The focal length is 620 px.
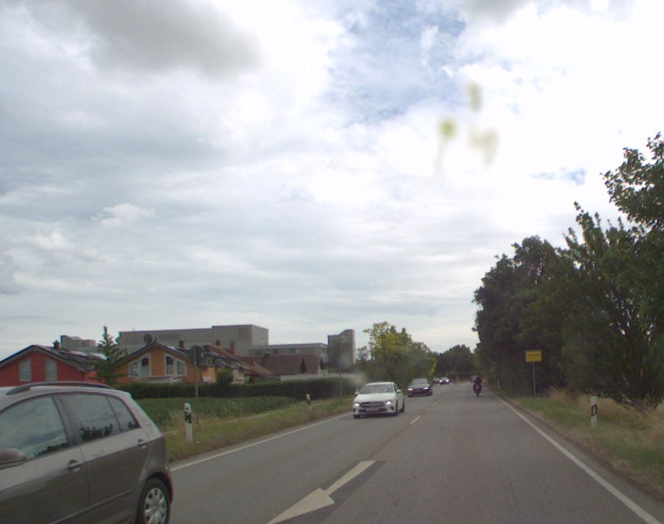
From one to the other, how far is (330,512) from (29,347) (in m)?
68.2

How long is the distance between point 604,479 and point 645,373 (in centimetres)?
1118

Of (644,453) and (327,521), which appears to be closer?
(327,521)

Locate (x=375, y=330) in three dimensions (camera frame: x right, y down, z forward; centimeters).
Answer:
(448, 655, 5990)

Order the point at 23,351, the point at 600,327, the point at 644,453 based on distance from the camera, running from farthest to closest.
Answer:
the point at 23,351
the point at 600,327
the point at 644,453

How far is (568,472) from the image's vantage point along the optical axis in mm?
8320

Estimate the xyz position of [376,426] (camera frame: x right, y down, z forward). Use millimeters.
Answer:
(1443, 5178, 19366)

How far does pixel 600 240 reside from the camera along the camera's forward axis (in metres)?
18.9

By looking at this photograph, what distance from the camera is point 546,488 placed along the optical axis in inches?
289

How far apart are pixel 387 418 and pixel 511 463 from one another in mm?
13806

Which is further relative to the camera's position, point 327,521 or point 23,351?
point 23,351

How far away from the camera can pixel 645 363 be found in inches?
727

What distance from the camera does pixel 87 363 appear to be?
6125 cm

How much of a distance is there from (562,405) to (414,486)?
1823cm

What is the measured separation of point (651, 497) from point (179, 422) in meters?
5.48

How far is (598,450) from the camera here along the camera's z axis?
406 inches

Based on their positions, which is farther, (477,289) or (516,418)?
(477,289)

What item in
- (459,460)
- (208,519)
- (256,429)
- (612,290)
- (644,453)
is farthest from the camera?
(256,429)

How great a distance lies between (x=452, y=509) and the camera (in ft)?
20.6

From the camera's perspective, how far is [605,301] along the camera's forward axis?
16517mm

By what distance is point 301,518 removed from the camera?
6437mm

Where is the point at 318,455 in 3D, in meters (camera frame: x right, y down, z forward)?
(-0.23, 3.84, 12.31)

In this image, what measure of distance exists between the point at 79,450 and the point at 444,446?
901 cm
